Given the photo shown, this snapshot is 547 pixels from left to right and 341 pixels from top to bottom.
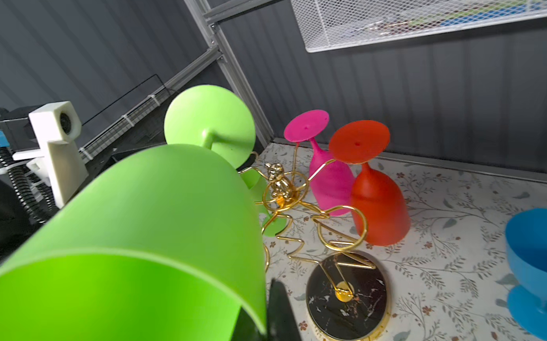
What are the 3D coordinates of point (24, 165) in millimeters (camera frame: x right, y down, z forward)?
(-229, -5, 239)

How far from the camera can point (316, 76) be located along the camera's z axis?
72.2 centimetres

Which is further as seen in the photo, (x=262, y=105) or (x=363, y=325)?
(x=262, y=105)

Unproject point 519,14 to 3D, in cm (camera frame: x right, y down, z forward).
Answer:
(27.9, -16.7, 29.3)

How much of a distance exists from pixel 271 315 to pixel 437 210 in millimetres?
596

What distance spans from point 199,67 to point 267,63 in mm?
215

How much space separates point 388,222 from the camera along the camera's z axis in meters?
0.39

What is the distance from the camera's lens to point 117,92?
2.229 feet

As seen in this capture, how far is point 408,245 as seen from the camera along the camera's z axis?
54.5cm

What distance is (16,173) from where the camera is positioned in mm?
230

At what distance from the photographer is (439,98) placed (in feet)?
1.84

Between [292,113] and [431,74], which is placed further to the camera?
[292,113]

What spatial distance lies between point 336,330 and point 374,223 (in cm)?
21.1

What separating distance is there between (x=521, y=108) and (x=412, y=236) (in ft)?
0.97

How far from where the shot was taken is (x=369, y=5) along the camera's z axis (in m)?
0.40

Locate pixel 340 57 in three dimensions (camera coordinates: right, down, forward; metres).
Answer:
(0.162, -0.261, 0.634)

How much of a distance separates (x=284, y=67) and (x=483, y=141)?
51.2 centimetres

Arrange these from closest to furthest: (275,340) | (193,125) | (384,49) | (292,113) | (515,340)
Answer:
(275,340)
(193,125)
(515,340)
(384,49)
(292,113)

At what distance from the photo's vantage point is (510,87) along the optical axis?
47.0 centimetres

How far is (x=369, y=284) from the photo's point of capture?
51.1cm

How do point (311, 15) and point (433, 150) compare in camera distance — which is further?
point (433, 150)

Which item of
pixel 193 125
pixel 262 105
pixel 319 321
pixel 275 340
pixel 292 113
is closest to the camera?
pixel 275 340

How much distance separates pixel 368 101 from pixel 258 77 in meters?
0.38
